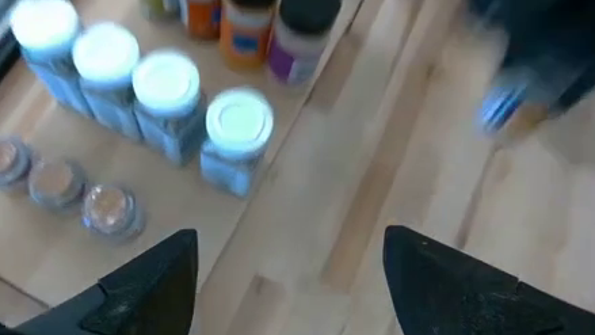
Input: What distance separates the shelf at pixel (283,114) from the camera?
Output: Somewhere near 41.2 cm.
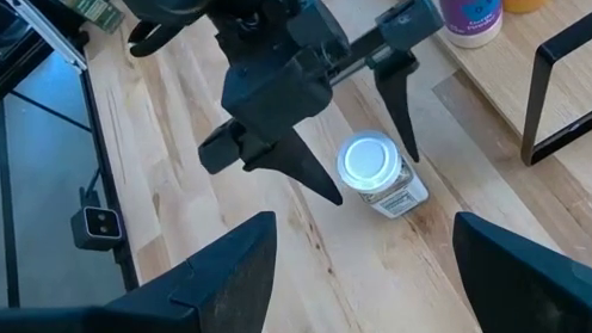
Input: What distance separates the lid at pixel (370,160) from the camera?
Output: Somewhere near 26.9 cm.
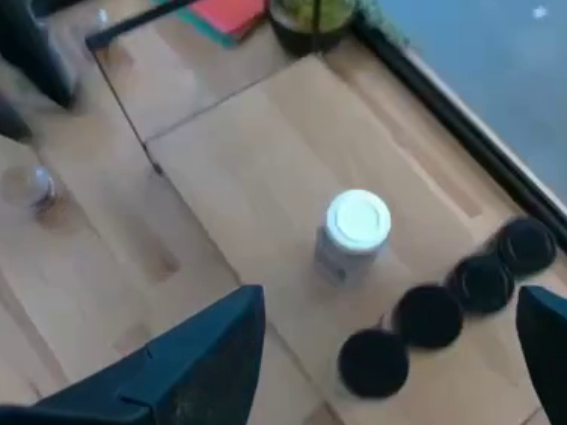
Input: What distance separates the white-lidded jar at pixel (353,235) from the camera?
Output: Somewhere near 32.8 cm.
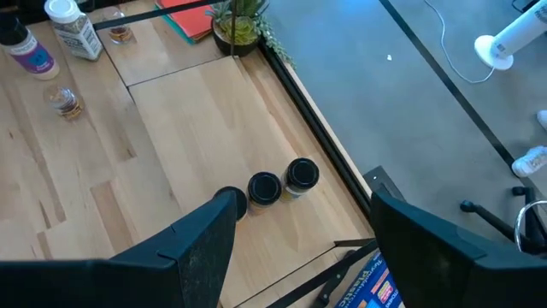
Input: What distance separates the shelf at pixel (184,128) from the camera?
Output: Somewhere near 47.6 cm.
